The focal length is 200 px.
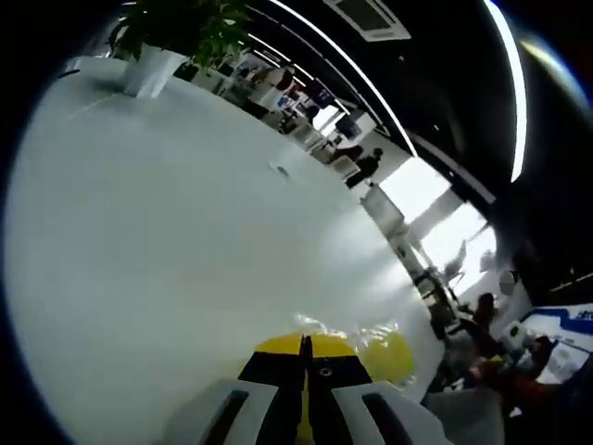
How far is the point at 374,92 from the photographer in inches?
121.35

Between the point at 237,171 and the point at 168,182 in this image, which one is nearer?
the point at 168,182

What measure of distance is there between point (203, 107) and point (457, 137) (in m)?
3.975

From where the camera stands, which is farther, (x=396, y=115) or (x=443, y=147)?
(x=396, y=115)

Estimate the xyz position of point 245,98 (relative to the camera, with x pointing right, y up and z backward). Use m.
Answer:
(-0.910, 2.127, -2.213)

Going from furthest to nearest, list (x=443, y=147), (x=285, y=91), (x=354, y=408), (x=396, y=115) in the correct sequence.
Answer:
(x=396, y=115), (x=443, y=147), (x=285, y=91), (x=354, y=408)

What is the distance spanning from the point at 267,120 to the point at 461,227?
4.609 meters

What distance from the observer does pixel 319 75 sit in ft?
16.001

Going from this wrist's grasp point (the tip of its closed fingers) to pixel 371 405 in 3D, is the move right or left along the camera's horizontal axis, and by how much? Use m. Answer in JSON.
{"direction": "right", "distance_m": 0.025}

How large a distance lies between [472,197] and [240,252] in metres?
5.365

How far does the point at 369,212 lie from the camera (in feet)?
4.899

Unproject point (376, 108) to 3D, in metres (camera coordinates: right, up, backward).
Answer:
(2.034, 3.904, -4.479)

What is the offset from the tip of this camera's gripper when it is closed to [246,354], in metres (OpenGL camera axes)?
(-0.046, -0.039, -0.011)

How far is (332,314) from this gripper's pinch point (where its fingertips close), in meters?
0.136

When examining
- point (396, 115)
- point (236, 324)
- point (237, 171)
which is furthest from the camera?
point (396, 115)

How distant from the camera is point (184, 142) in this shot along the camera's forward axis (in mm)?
257

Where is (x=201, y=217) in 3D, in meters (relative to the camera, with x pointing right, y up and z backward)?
(-0.117, 0.029, -0.196)

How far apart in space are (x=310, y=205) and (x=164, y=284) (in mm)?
388

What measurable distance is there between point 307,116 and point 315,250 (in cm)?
284.9

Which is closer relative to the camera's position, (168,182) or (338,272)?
(168,182)

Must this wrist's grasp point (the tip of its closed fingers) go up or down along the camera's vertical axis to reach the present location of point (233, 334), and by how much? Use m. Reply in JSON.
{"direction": "down", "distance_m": 0.024}

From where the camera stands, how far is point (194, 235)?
0.174 m

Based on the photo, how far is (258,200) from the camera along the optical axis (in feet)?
1.015

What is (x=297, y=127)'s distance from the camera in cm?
224.2

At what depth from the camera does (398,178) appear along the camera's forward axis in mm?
5031

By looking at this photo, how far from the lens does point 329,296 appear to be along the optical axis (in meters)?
0.273

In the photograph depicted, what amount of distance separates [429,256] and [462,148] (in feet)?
8.421
